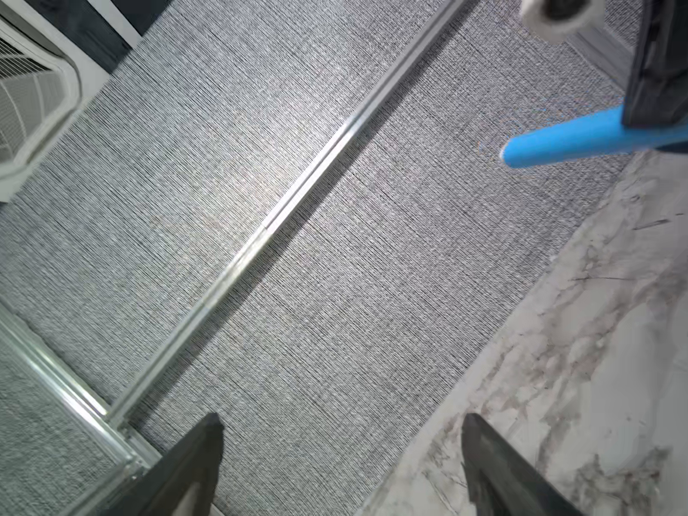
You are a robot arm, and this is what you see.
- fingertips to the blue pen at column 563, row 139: 14.1 cm
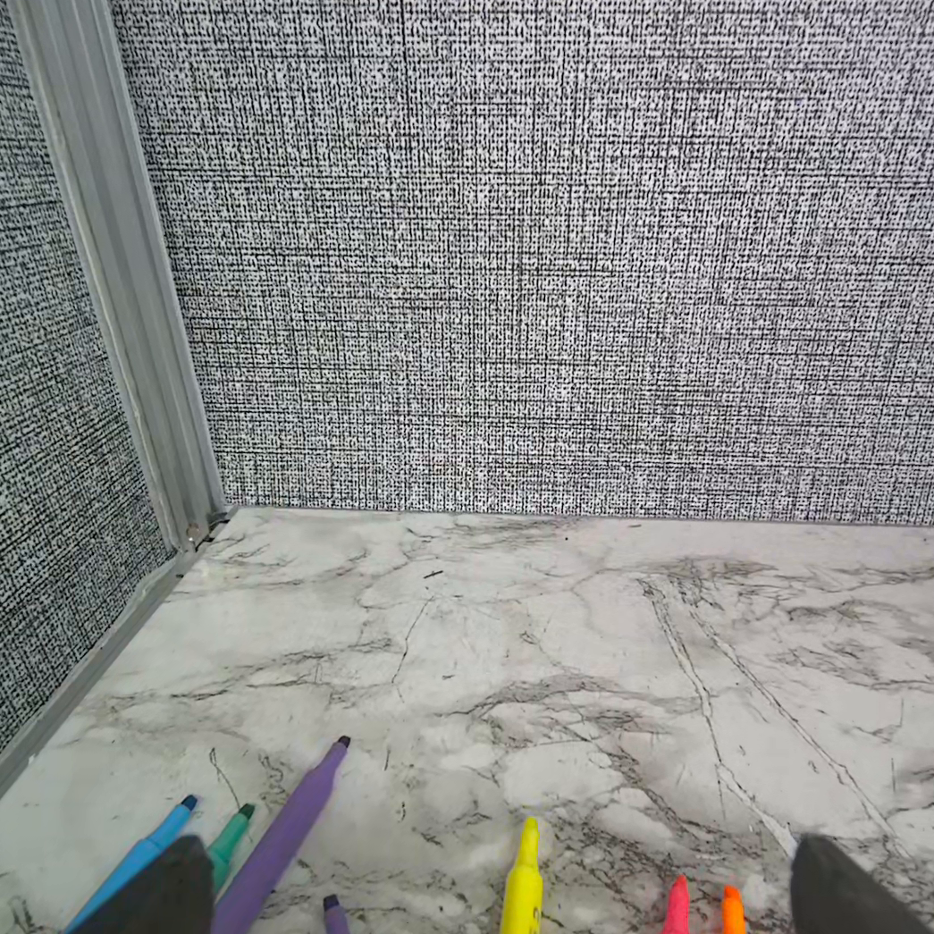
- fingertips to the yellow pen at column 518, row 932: 15.7 cm
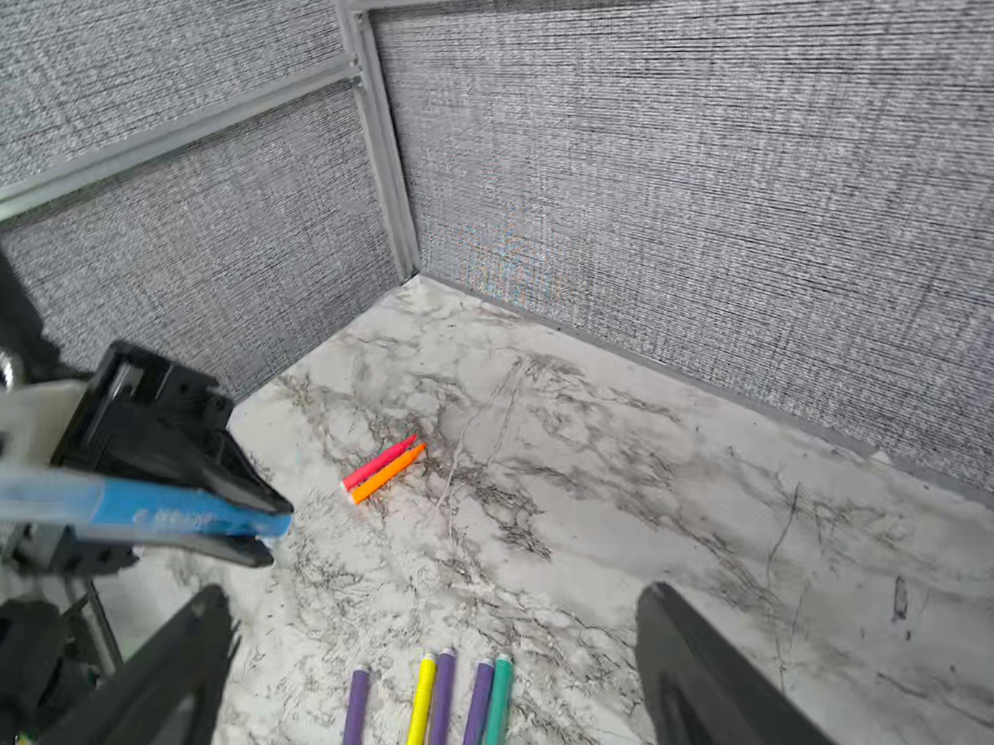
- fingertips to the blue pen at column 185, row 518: 13.9 cm
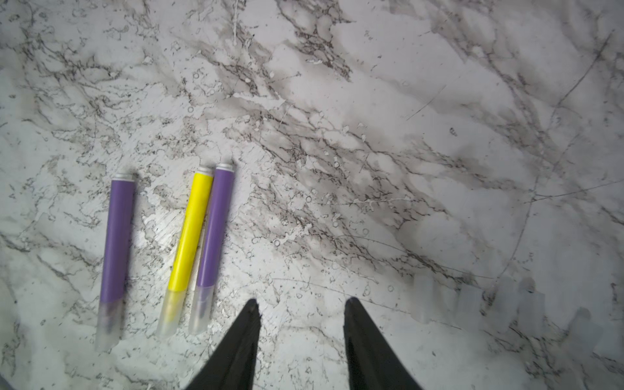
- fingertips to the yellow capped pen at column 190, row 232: 13.2 cm
